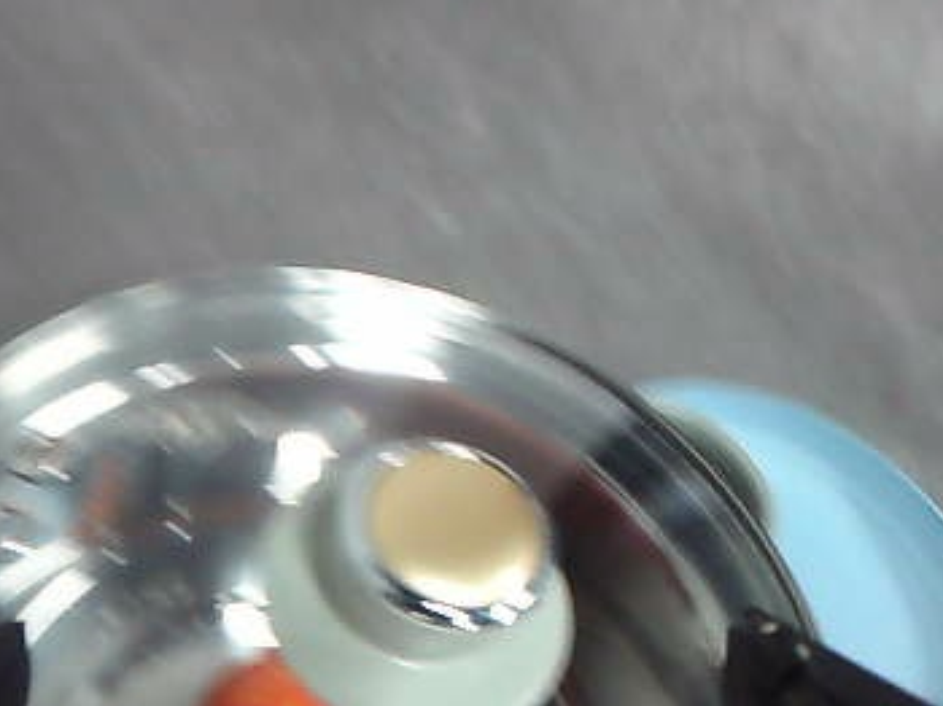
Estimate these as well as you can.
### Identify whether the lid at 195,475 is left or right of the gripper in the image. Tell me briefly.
Pretty sure it's left.

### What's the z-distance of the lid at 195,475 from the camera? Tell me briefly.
About 0.362 meters.

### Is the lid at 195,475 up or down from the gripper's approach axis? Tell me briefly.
Move down.

